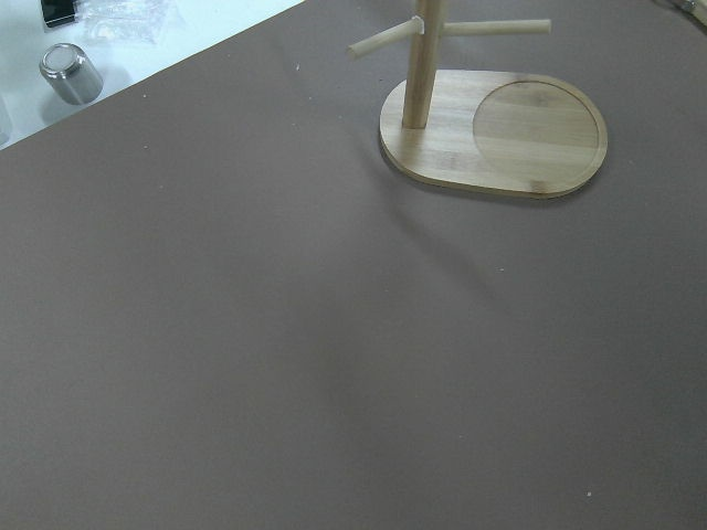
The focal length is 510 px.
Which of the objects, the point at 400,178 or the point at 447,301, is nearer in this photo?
the point at 447,301

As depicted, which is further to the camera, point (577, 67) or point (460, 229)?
point (577, 67)

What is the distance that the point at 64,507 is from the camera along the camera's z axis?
0.394 m

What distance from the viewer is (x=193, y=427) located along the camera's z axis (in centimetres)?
41.3

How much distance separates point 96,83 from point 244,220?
1.113 feet

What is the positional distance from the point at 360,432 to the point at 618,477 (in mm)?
200

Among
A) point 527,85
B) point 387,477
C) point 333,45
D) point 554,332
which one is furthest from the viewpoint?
point 333,45

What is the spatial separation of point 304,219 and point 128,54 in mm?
395

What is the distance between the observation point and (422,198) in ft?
1.581

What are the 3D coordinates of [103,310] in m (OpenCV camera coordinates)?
(-0.220, 0.037, 0.450)

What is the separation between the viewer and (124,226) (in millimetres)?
478

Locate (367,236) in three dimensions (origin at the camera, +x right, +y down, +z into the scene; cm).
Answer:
(1.2, -2.9, 46.9)

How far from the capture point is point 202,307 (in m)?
0.449

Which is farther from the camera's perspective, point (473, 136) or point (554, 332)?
point (473, 136)

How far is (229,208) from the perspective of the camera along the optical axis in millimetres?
483

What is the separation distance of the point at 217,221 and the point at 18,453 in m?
0.248

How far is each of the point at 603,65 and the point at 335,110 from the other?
0.929ft

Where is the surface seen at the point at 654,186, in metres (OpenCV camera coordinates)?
(0.282, -0.077, 0.481)

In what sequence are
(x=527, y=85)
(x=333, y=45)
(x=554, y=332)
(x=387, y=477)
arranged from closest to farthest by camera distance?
(x=387, y=477), (x=554, y=332), (x=527, y=85), (x=333, y=45)

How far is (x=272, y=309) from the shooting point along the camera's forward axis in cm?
44.7

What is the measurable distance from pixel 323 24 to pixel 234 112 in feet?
0.469

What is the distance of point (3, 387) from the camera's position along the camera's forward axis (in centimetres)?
42.8

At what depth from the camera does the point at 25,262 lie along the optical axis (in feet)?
1.534
